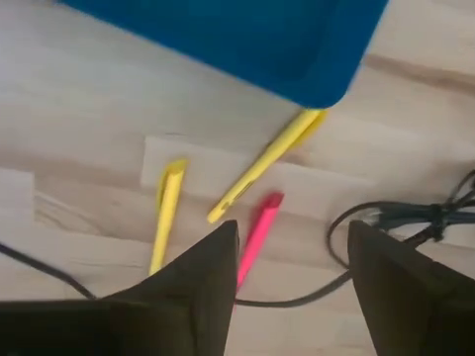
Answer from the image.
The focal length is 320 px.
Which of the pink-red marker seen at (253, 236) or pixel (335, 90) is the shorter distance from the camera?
pixel (335, 90)
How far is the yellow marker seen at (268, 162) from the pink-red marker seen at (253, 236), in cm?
~6.5 cm
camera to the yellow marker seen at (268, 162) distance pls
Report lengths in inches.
~9.7 in
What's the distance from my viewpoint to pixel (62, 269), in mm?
~286 mm
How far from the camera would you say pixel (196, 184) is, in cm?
~26.1 cm
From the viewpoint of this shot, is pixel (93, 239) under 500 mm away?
yep
